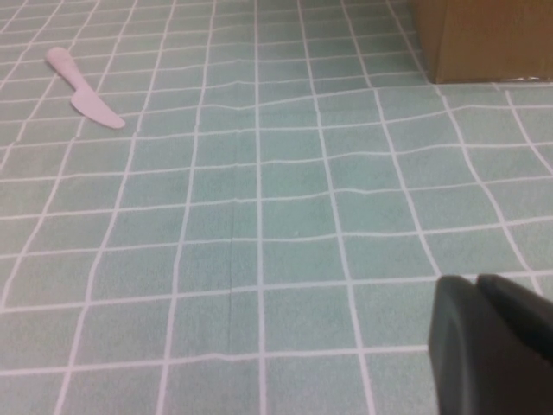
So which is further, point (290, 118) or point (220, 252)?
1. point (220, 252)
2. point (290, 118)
2
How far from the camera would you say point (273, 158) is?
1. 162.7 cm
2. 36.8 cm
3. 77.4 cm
2
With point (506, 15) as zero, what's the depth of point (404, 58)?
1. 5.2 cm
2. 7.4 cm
2
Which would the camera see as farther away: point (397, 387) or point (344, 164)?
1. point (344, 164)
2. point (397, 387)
1
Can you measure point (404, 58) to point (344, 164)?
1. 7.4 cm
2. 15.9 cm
2
